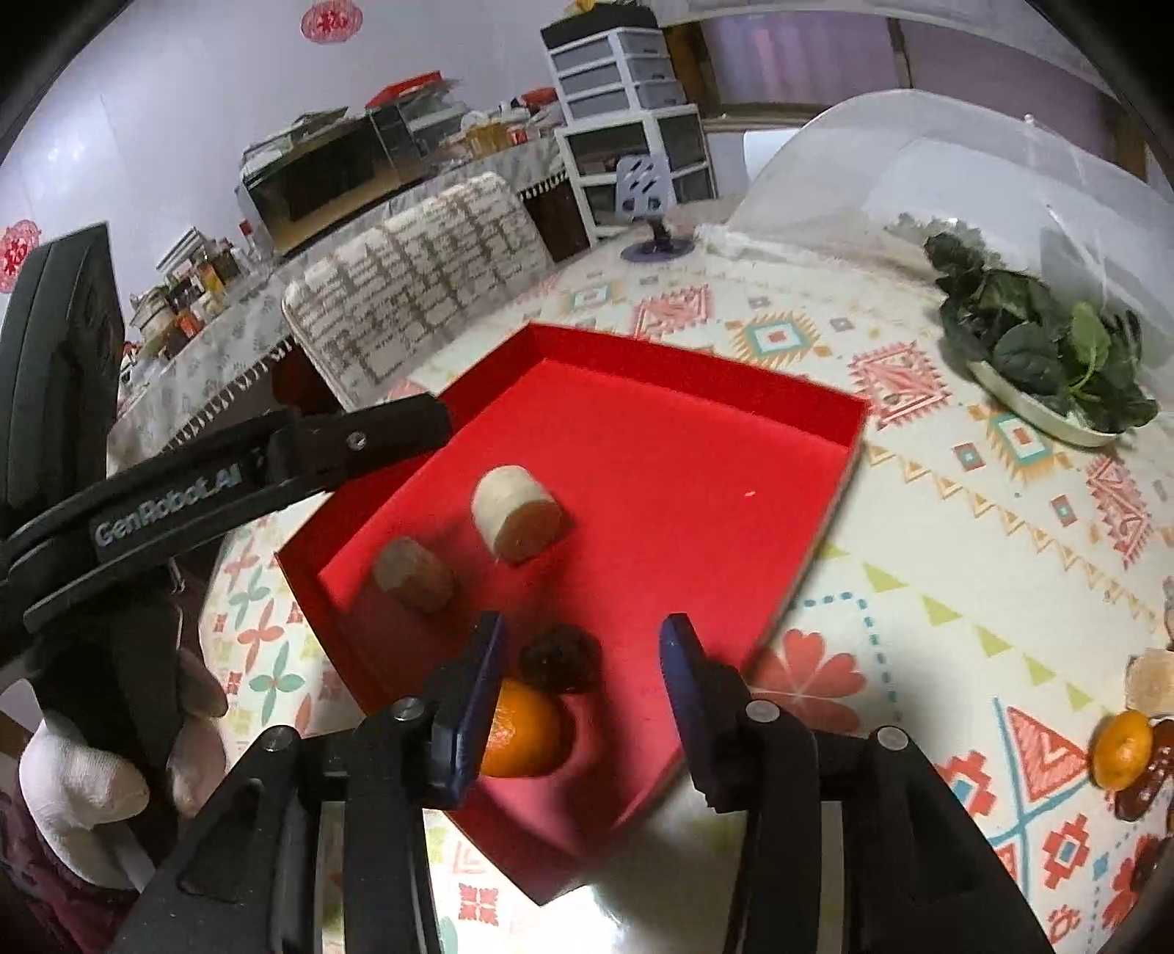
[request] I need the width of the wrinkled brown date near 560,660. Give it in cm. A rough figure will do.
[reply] I'd estimate 3 centimeters.
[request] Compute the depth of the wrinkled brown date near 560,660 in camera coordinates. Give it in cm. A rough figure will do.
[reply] Roughly 15 centimeters from the viewpoint.
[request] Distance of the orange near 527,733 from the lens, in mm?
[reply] 135 millimeters.
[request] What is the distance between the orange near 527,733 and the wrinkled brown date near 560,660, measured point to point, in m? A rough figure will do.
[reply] My estimate is 0.03 meters.
